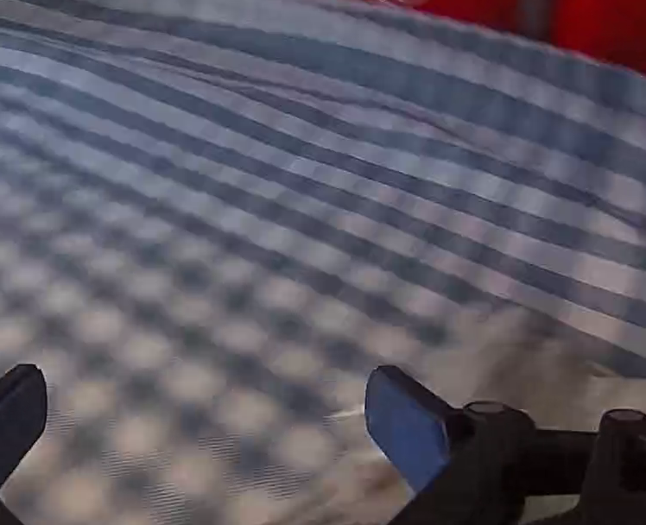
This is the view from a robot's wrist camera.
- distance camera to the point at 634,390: 0.230m.
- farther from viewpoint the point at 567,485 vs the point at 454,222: The point at 454,222.
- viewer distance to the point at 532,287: 0.276m.
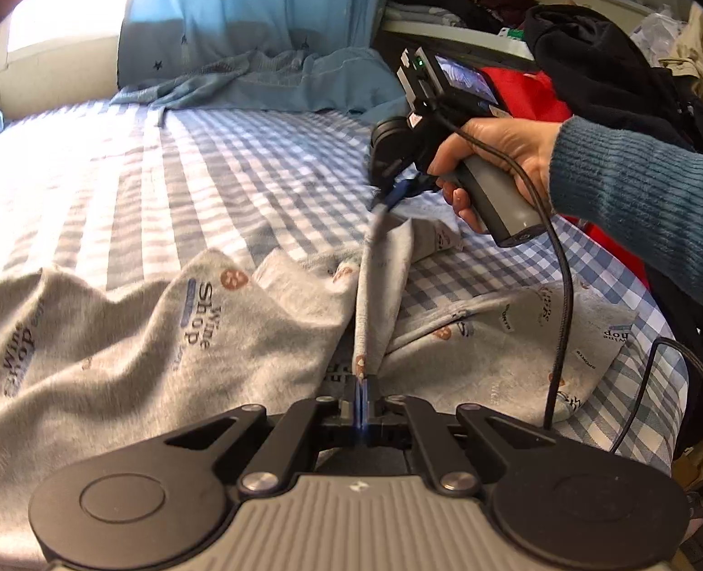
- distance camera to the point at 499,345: 0.247m.
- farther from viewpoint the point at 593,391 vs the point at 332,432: The point at 593,391.
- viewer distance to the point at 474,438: 0.074m.
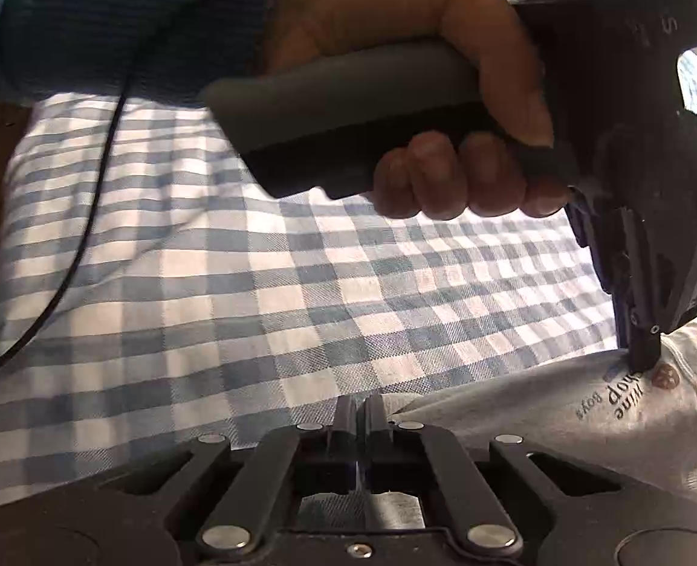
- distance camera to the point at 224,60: 0.129m.
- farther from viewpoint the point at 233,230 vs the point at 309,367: The point at 233,230.
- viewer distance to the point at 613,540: 0.048m.
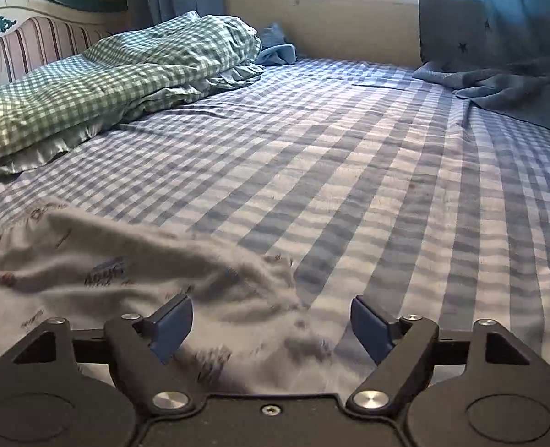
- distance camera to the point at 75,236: 0.294m.
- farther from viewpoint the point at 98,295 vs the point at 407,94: The point at 407,94.
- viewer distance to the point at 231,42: 0.801m.
